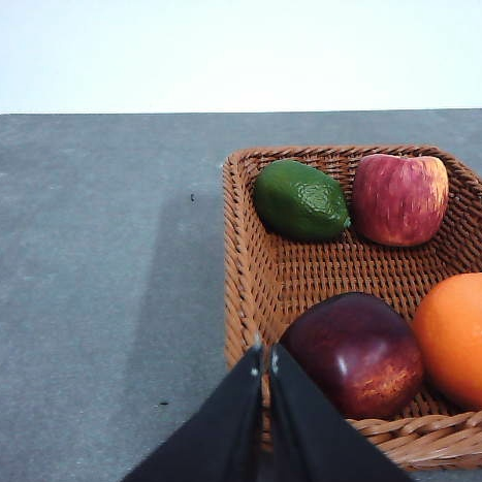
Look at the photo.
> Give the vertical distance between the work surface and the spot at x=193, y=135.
0.000 meters
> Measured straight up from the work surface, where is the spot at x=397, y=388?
0.052 meters
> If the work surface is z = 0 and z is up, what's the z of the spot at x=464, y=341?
0.060 meters
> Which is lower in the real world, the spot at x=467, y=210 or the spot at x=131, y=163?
The spot at x=131, y=163
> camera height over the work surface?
0.211 meters
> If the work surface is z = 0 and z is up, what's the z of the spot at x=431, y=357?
0.046 meters
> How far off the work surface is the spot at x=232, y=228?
0.064 meters
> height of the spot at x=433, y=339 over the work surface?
0.054 meters
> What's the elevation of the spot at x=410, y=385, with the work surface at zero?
0.049 meters
